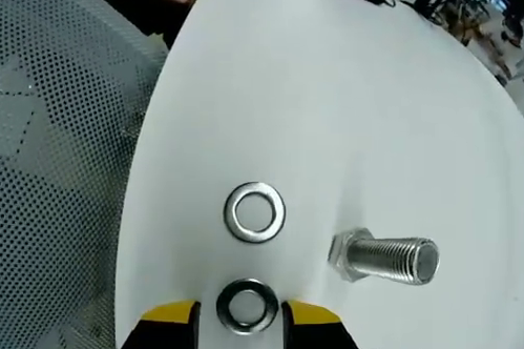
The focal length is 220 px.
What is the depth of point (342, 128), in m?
0.140
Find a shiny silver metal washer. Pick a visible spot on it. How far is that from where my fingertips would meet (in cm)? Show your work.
Where the fingertips would meet: at (251, 295), depth ≈ 12.8 cm
Shiny silver metal washer: at (262, 189), depth ≈ 13.5 cm
Forward = object depth - fingertip depth = 13.5 - 12.8 = 0.7 cm
Right of the fingertips ≈ 0.7 cm
Down from the fingertips ≈ -6.5 cm
Distance = √(forward² + right² + down²) = √(0.7² + 0.7² + (-6.5)²) = 6.6 cm
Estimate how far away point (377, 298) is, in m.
0.123
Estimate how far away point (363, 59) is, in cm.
14.9
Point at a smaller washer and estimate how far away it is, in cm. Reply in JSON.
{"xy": [243, 285], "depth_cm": 12.6}
